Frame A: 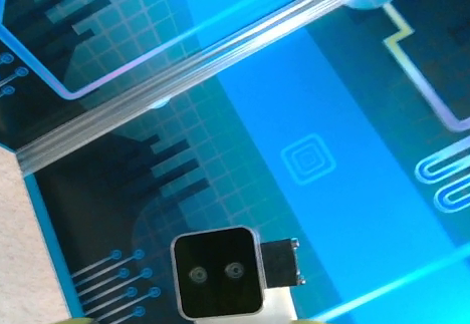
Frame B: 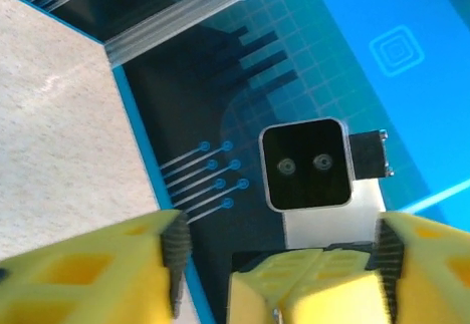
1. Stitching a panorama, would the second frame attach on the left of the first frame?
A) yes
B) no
A
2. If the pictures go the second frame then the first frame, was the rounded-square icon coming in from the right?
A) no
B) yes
B
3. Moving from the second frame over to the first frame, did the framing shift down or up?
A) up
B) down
A
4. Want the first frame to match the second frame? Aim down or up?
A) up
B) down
B
